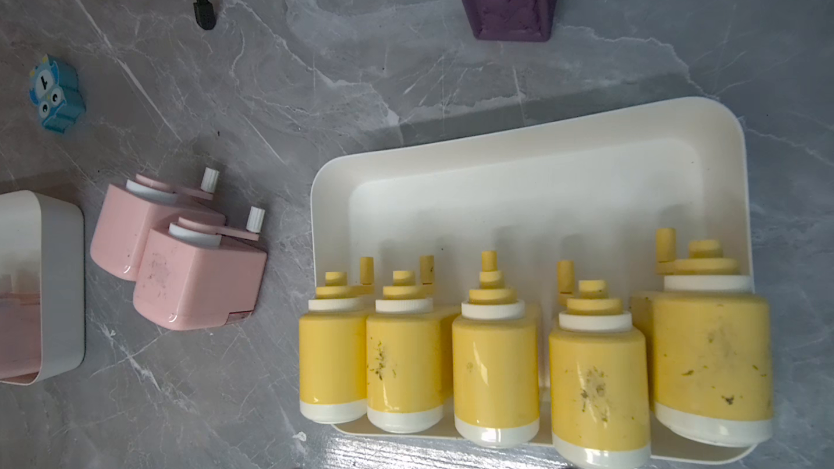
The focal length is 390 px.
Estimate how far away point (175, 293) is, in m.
0.285
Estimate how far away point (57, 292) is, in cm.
40.5
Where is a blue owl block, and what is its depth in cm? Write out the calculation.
Location: (53, 92)
Endpoints: (30, 99), (78, 88)
Span in pixels = √((78 − 30)² + (99 − 88)²) = 49 px
Actual span ≈ 5.7 cm
Distance from the camera = focal length × actual span / span in pixels = 390 × 5.7 / 49 = 45.4 cm
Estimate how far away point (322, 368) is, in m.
0.234
